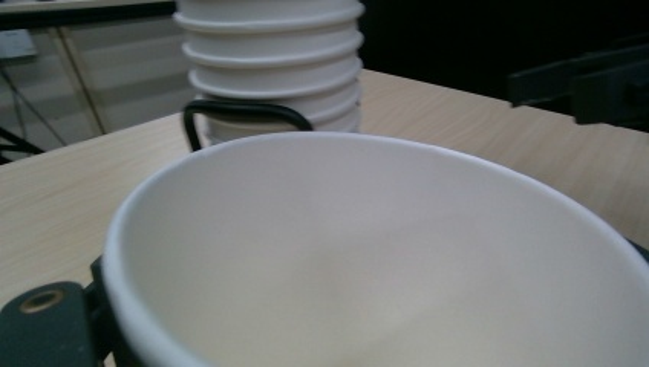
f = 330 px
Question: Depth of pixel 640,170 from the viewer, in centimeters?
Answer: 32.5 cm

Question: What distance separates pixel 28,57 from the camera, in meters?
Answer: 1.144 m

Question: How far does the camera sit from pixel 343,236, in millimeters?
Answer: 98 mm

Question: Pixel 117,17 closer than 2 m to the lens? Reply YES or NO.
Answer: YES

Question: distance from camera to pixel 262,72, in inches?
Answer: 5.3 in

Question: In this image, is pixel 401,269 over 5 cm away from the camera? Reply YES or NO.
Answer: YES

